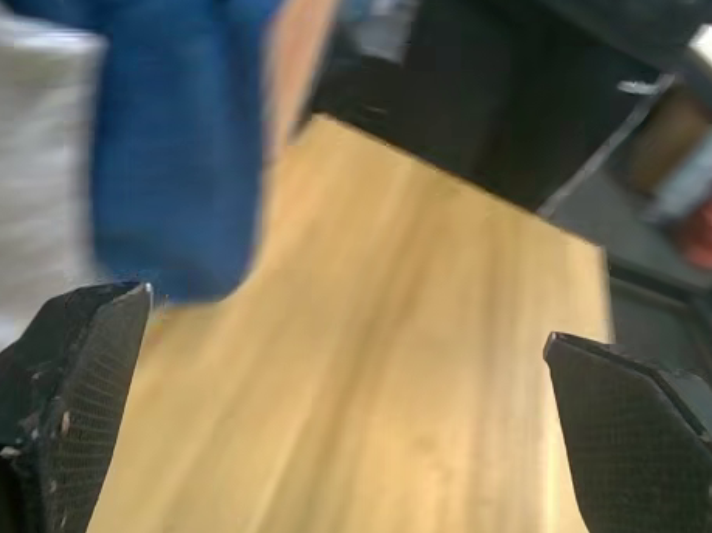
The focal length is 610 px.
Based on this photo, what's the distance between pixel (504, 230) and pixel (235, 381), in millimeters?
Close to 248 millimeters.

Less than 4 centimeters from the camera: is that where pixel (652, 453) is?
nope

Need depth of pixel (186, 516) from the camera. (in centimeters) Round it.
Around 24 centimeters.

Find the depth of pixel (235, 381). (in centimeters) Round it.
30 centimeters or so.

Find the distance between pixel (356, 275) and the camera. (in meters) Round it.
Depth: 0.38 meters.

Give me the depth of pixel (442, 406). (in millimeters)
That's 323 millimeters.

